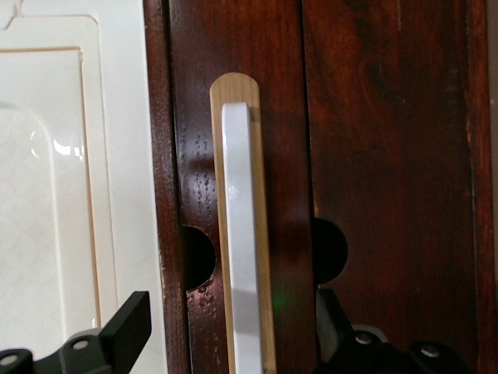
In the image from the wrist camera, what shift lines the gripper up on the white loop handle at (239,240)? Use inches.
Right by 0.2 inches / up by 0.8 inches

